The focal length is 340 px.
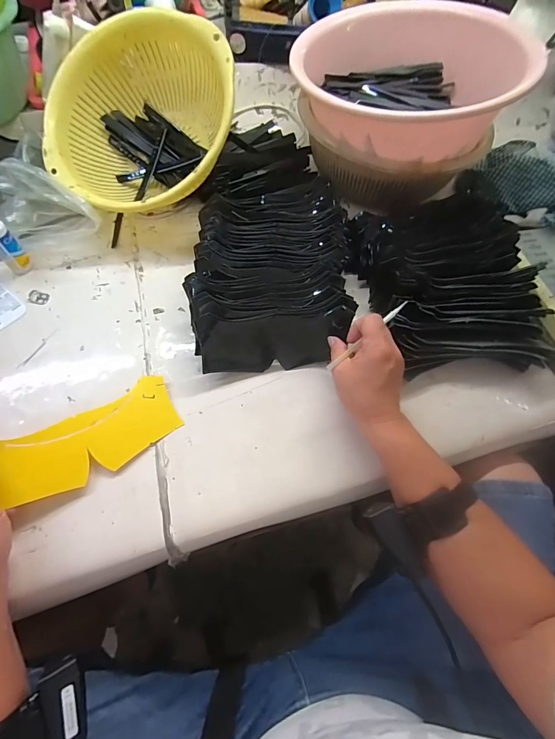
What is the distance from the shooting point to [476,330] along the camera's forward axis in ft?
1.49

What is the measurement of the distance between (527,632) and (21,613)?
45.8 centimetres

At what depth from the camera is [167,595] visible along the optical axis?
0.96m

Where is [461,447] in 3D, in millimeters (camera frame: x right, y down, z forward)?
(228, 96, 433)

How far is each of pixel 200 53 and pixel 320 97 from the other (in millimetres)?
190

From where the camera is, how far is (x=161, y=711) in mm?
381

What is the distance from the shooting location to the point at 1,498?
35.5 centimetres

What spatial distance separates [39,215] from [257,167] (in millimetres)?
350

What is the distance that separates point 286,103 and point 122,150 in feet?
1.10

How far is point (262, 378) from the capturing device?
0.46 m

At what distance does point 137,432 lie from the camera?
1.333 feet

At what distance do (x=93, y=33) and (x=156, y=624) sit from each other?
127.3 centimetres

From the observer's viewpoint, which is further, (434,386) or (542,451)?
(542,451)

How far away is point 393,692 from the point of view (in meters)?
0.39

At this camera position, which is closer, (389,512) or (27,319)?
(389,512)

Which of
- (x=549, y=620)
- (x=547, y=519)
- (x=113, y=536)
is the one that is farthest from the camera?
(x=547, y=519)

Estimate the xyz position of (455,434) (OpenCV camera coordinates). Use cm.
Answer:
(22.4, 8.2, 44.0)

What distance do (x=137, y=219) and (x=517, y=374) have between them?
0.63 m

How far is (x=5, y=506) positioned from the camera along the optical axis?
1.162 feet

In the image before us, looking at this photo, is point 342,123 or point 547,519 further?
point 342,123

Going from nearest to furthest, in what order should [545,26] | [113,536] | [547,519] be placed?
1. [113,536]
2. [547,519]
3. [545,26]

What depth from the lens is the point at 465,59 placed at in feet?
1.77

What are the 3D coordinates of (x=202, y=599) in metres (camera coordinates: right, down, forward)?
(-0.200, 0.612, 0.924)
